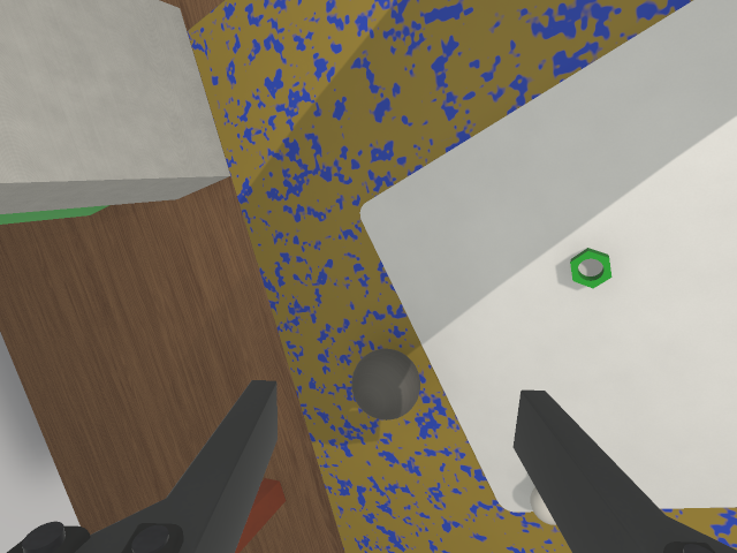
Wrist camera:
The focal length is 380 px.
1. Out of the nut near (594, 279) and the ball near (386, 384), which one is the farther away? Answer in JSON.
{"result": "ball"}
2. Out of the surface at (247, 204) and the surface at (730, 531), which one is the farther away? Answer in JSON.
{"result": "surface at (247, 204)"}
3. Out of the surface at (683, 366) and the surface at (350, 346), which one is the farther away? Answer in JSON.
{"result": "surface at (350, 346)"}
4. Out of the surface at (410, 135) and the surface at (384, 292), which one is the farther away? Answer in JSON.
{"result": "surface at (384, 292)"}
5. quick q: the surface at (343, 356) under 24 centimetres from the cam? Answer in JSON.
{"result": false}
